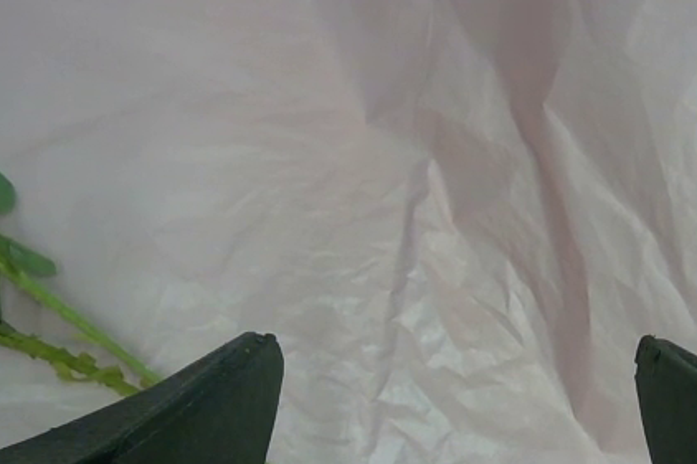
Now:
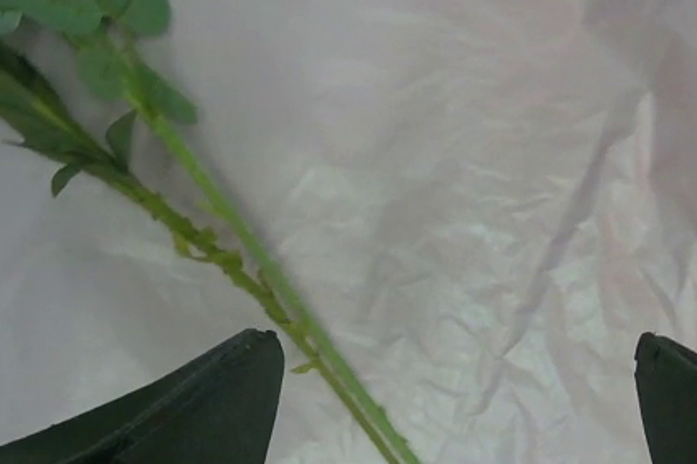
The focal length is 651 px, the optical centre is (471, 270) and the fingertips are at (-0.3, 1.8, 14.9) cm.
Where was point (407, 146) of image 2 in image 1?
[247, 249]
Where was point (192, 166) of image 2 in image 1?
[61, 307]
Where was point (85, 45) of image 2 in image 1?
out of view
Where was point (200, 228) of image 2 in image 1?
[77, 354]
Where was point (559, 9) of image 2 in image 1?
[345, 117]
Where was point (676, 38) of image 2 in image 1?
[437, 115]
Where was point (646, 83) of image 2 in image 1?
[428, 153]
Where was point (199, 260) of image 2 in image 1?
[82, 381]
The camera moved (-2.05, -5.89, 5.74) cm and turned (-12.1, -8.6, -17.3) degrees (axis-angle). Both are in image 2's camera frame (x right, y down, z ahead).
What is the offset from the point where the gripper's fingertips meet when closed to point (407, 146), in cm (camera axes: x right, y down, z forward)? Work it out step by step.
Match in image 1: (247, 249)
Lens distortion: small
Without the rotation = (247, 249) rotated by (12.1, 8.6, 17.3) degrees = (381, 62)
Shift in y = 62 − 146 = -84 px
Pixels from centre = 62 − 270 = -208 px
Depth = (focal length × move down − pixels from centre × move ahead) ÷ shift = (651 × (-5.89) − (-208) × 5.74) ÷ (-84) = (-3834.39 − (-1193.92)) ÷ (-84) = -2640.47 ÷ (-84) = 31.4 cm
Right of the camera = (x − centre x) × depth ÷ focal length = (407 − 471) × 31.4 ÷ 651 = -3.1 cm
Down from the camera = (y − centre y) × depth ÷ focal length = (146 − 270) × 31.4 ÷ 651 = -6.0 cm
Offset = (right, down, depth) − fingertips = (-3.1, -6.0, 31.4) − (-0.3, 1.8, 14.9) = (-2.8, -7.8, 16.5) cm
Between the fingers? no
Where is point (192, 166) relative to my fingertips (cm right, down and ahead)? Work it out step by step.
Match in image 1: (61, 307)
Lens distortion: small
Without the rotation = (61, 307) rotated by (12.1, 8.6, 17.3) degrees = (203, 69)
Shift in y = 69 − 166 = -97 px
Pixels from centre = 69 − 270 = -201 px
Depth = (focal length × move down − pixels from centre × move ahead) ÷ shift = (651 × (-5.89) − (-201) × 5.74) ÷ (-97) = (-3834.39 − (-1153.74)) ÷ (-97) = -2680.65 ÷ (-97) = 27.6 cm
Right of the camera = (x − centre x) × depth ÷ focal length = (192 − 471) × 27.6 ÷ 651 = -11.8 cm
Down from the camera = (y − centre y) × depth ÷ focal length = (166 − 270) × 27.6 ÷ 651 = -4.4 cm
Offset = (right, down, depth) − fingertips = (-11.8, -4.4, 27.6) − (-0.3, 1.8, 14.9) = (-11.5, -6.2, 12.7) cm
Between the fingers? no
